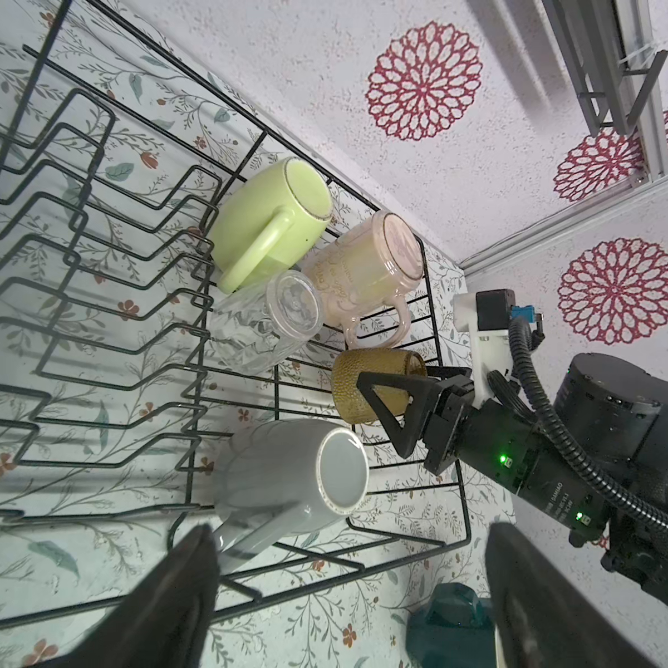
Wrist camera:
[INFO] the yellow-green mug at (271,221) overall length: 11.5 cm.
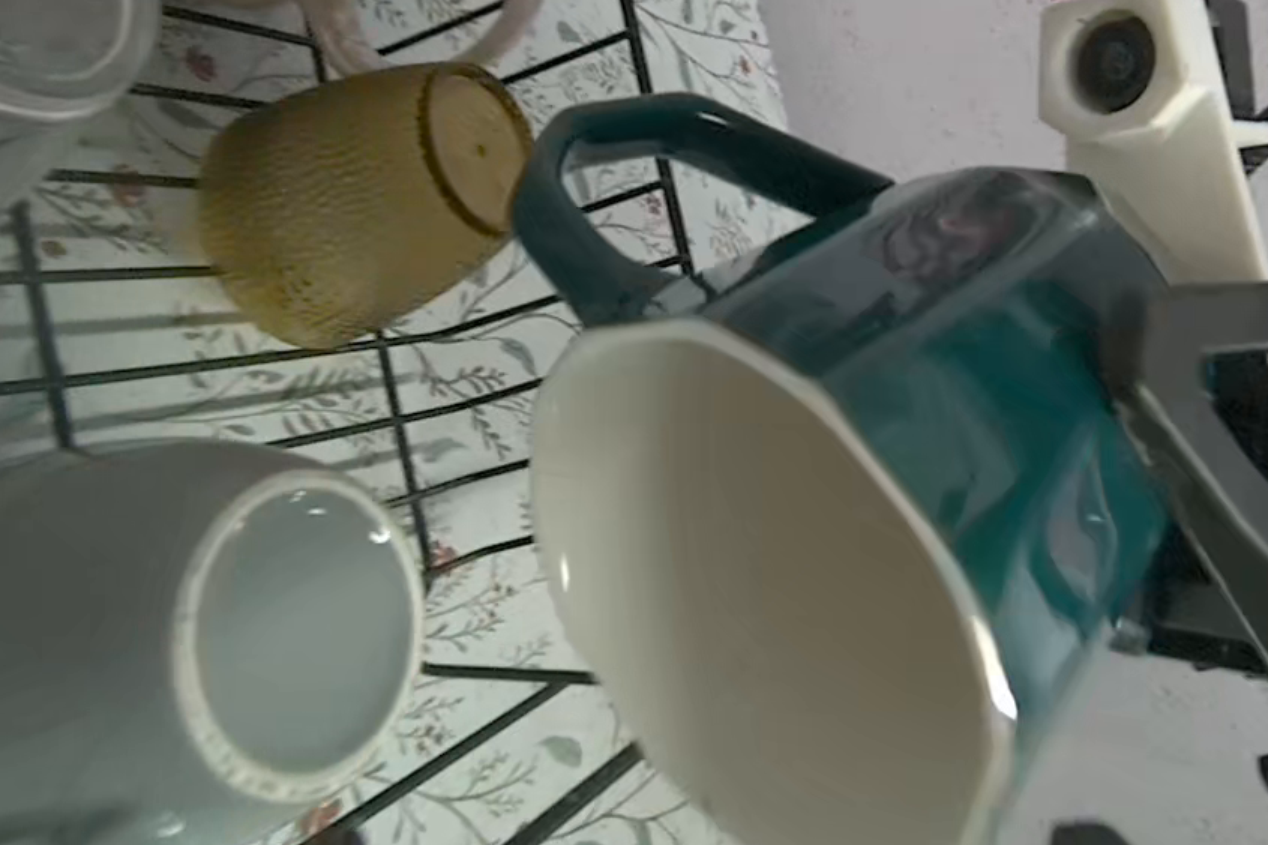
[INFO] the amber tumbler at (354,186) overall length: 10.0 cm.
